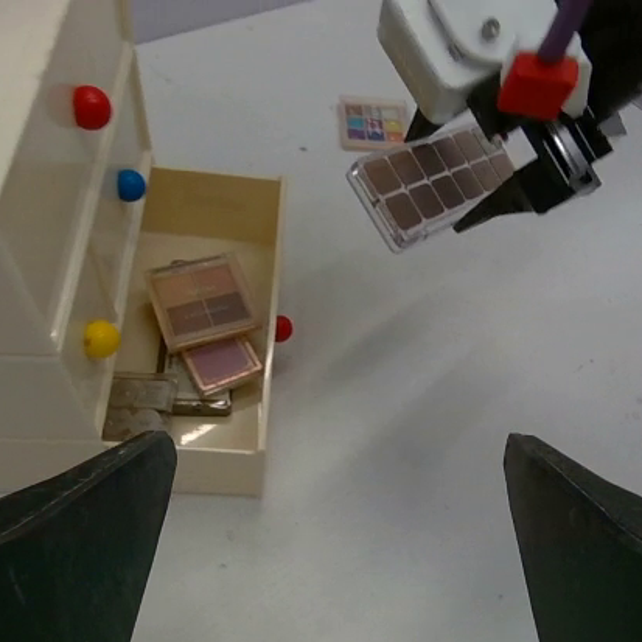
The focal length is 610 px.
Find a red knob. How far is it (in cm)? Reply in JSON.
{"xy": [92, 104], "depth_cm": 27.3}
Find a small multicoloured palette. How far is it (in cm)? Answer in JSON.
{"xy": [372, 123], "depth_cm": 61.0}
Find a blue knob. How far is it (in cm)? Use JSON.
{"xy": [129, 179], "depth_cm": 35.8}
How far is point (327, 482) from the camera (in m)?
0.411
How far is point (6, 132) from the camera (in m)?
0.208
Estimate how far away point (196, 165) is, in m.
0.550
